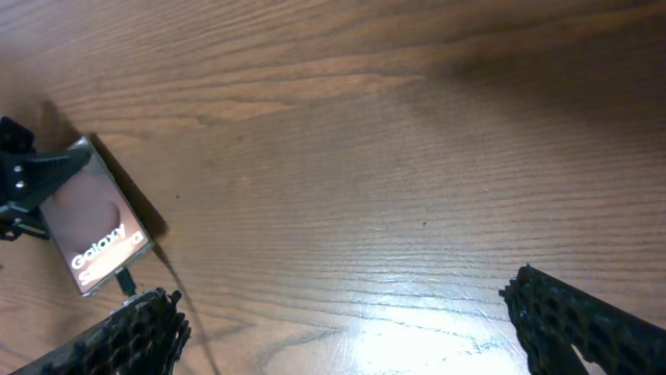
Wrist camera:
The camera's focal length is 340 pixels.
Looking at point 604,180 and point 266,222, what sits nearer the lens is point 604,180.
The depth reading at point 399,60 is 24.1 centimeters.
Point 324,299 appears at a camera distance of 26.4 centimeters.
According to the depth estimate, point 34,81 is 42.3 centimeters from the camera.
